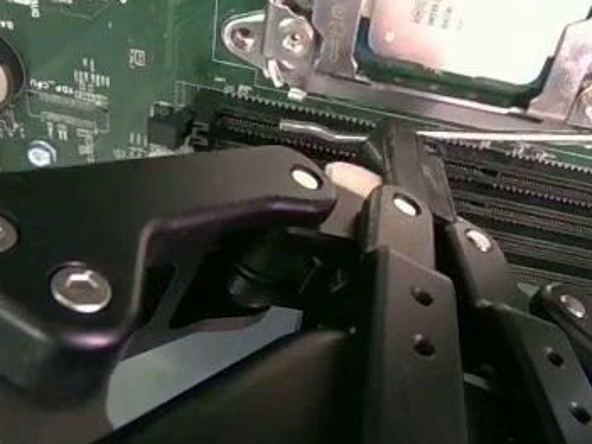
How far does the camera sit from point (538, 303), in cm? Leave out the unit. 11.5
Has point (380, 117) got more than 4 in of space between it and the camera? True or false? true
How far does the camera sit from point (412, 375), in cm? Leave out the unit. 7.6
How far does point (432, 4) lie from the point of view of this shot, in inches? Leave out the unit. 5.3
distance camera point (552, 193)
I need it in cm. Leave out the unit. 16.7
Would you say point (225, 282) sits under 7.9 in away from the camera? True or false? true
